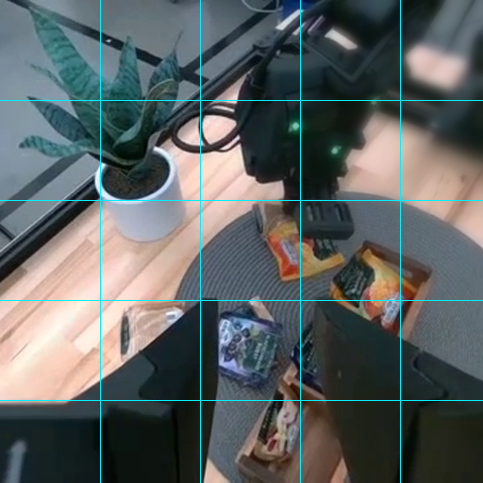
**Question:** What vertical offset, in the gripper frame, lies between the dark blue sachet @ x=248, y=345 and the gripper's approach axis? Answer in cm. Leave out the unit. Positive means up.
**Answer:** -18.7

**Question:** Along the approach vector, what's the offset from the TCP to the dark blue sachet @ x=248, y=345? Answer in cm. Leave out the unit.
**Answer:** 27.8

